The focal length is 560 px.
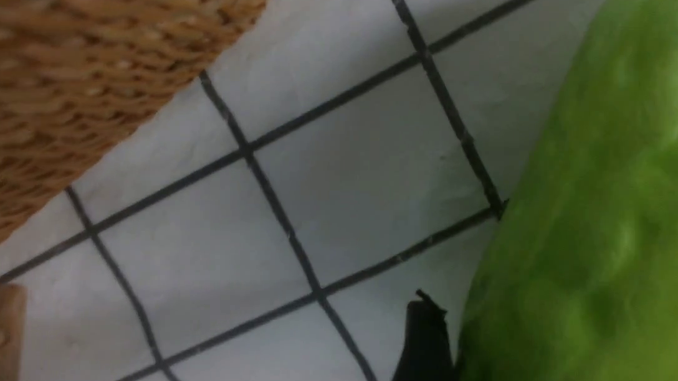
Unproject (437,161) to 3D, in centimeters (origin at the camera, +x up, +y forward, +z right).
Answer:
(0.7, 12.6, 2.2)

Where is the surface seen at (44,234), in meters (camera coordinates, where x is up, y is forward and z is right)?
(-0.011, 0.149, -0.076)

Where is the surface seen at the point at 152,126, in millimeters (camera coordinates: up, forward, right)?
(15, 137, -44)

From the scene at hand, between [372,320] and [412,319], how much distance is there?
0.037 metres

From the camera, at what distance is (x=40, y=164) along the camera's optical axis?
0.113 metres

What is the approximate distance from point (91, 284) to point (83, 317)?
0.011 metres

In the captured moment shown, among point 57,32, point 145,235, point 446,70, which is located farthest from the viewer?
point 145,235

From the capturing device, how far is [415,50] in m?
0.122

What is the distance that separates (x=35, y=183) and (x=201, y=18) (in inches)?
2.04

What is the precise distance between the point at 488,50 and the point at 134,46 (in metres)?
0.070

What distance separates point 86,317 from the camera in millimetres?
153

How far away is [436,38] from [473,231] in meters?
0.044

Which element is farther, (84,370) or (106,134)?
(84,370)

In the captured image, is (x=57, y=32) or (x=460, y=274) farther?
(x=460, y=274)

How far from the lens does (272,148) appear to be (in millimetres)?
133

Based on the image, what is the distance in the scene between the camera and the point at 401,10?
0.396ft

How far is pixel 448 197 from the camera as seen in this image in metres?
0.127

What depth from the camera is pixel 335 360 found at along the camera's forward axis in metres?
0.142

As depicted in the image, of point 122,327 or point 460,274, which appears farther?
point 122,327

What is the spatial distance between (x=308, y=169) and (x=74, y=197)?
0.201 ft

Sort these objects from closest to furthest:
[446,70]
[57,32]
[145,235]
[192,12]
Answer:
[57,32], [192,12], [446,70], [145,235]

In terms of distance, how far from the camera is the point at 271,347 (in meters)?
0.145

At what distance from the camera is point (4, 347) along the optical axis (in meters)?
0.159
